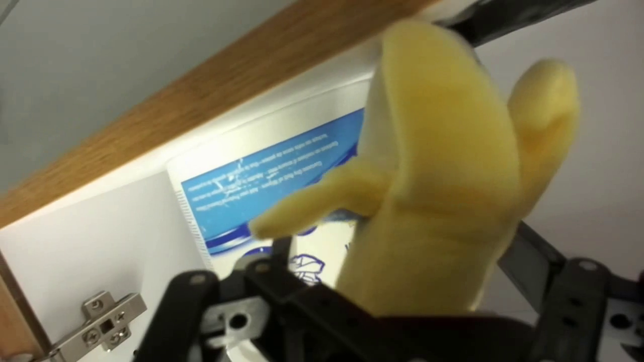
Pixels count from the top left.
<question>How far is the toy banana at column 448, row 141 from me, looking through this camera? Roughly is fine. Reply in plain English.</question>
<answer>10 centimeters.</answer>
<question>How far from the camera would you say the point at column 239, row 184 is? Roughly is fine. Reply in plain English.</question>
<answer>21 centimeters or so.</answer>
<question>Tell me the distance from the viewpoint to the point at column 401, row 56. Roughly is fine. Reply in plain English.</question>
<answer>The camera is 11 centimeters from the point at column 401, row 56.</answer>
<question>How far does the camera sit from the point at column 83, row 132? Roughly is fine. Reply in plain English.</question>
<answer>75 centimeters.</answer>
